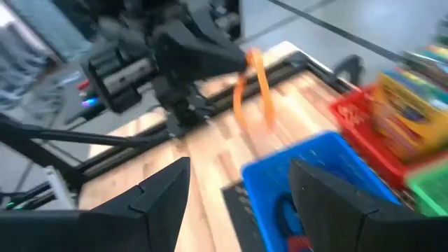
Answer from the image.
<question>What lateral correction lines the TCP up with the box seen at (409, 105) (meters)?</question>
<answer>right 0.159 meters</answer>
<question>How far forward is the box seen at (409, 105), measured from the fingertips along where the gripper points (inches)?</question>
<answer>4.0 inches</answer>
